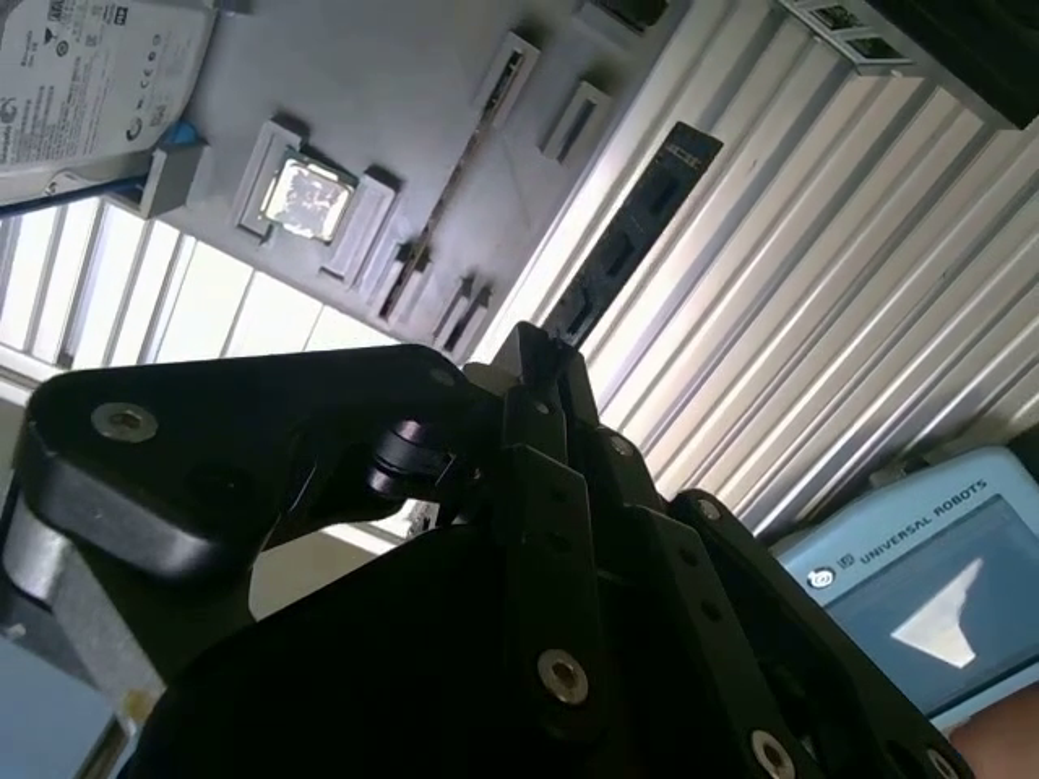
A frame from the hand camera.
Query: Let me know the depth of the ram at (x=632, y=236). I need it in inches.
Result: Roughly 5.5 inches
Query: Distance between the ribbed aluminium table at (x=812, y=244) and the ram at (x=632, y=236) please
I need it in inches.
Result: Roughly 9.2 inches
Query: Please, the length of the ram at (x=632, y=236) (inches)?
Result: Roughly 2.1 inches
